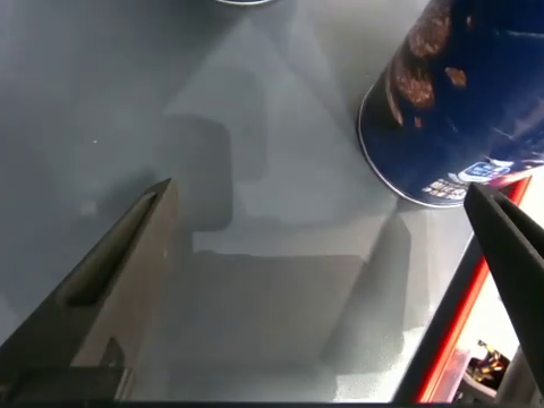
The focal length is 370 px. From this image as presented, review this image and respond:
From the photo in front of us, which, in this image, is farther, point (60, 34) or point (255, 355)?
point (60, 34)

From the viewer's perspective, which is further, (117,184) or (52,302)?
(117,184)

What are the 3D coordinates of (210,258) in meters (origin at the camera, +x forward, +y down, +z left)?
(0.139, 0.021, 0.023)

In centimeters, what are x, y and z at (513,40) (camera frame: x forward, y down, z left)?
(7.5, -3.4, -5.1)

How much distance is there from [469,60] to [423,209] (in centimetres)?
7.2

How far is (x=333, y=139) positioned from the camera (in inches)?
6.04

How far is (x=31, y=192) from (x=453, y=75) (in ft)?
0.483

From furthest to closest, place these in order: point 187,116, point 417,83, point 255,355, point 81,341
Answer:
point 187,116 > point 255,355 > point 417,83 > point 81,341

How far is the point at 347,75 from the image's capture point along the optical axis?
162mm

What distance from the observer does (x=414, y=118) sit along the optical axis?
0.114m

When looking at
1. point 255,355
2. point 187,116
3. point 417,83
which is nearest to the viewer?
point 417,83

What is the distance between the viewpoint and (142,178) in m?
0.146

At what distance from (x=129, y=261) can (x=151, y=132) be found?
0.075m

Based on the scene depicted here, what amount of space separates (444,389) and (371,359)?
0.032 meters

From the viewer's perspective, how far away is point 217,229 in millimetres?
142

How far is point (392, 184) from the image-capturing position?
0.145m

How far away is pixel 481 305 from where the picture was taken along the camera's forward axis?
0.474 feet

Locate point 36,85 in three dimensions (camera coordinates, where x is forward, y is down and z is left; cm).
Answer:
(15.3, -4.7, 9.3)

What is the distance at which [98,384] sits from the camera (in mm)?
63

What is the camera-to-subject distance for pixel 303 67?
0.531 ft

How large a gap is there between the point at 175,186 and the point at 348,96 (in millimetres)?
84

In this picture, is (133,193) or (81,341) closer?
(81,341)

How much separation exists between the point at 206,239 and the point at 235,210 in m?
0.015
